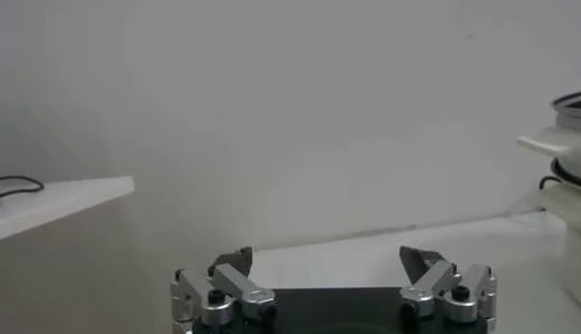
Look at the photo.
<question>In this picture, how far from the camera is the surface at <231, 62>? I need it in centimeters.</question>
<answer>Somewhere near 64.9 cm.</answer>
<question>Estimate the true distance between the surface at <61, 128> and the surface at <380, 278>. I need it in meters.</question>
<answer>~0.644 m</answer>
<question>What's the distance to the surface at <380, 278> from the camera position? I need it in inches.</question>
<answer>20.5 in, roughly.</answer>
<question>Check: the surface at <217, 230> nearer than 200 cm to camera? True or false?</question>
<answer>true</answer>
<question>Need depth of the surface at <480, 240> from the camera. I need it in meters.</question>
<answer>Approximately 0.574 m.</answer>
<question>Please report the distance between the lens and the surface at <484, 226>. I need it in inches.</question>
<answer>It's 24.3 in away.</answer>
